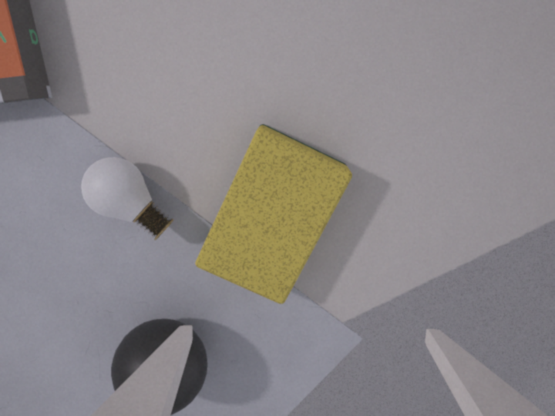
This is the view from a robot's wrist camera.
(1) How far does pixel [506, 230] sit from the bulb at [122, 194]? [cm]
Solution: 22.8 centimeters
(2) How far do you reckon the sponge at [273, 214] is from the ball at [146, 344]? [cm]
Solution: 10.3 centimeters
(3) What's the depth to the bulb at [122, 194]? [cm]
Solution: 24.6 centimeters
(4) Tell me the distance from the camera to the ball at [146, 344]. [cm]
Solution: 25.7 centimeters
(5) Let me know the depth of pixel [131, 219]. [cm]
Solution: 25.6 centimeters
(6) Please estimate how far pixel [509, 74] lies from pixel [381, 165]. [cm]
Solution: 8.5 centimeters
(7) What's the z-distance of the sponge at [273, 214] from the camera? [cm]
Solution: 25.1 centimeters
